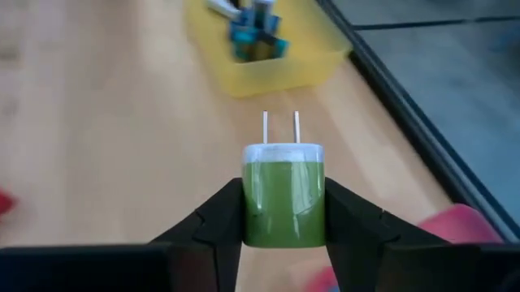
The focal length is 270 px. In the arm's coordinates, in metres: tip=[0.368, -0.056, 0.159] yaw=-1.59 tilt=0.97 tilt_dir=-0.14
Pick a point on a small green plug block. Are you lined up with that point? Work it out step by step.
Small green plug block: at (283, 199)
Where the gripper would land if it went straight down: (284, 190)
Error right in the picture ≈ -0.006 m
Error up in the picture ≈ -0.011 m
Picture right, in the arm's axes = (cos(yaw), sin(yaw)) = (cos(-1.59), sin(-1.59)) = (-0.019, -1.000)
Picture up, in the arm's axes = (-sin(yaw), cos(yaw)) = (1.000, -0.019)
Move = error right × picture right + error up × picture up = -0.006 × (-0.019, -1.000) + (-0.011) × (1.000, -0.019) = (-0.011, 0.006) m
New position = tip + move = (0.368, -0.056) + (-0.011, 0.006) = (0.357, -0.050) m
Length of the move = √((-0.011)² + 0.006²) = 0.013 m
Lined up (within 0.02 m)? 0.013 < 0.02, so yes
